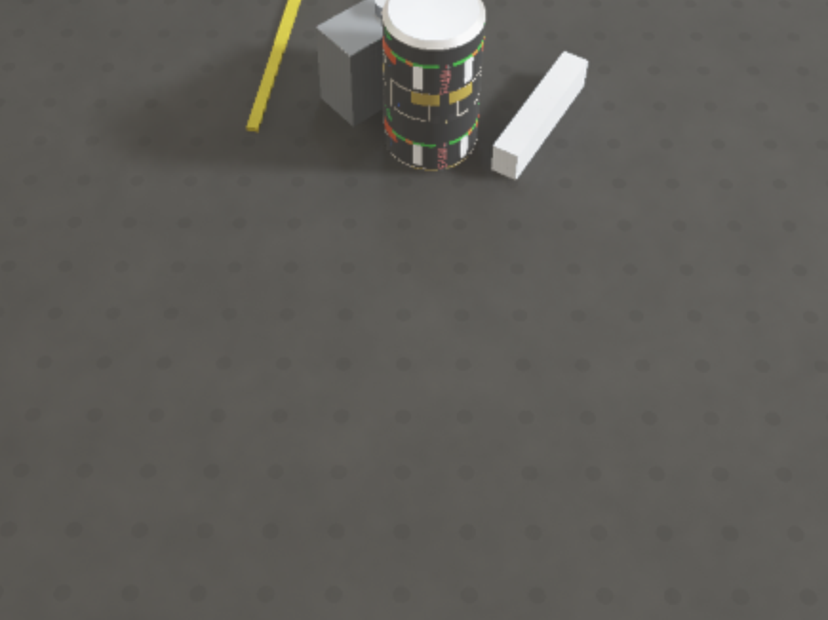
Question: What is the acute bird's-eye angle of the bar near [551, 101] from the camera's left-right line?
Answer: Approx. 59°

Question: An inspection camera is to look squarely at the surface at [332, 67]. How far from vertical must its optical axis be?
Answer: Approx. 90°

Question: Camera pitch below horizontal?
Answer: Approx. 55°

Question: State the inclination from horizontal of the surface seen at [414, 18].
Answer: Approx. 0°

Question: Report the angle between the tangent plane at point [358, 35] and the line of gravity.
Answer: Approx. 90°

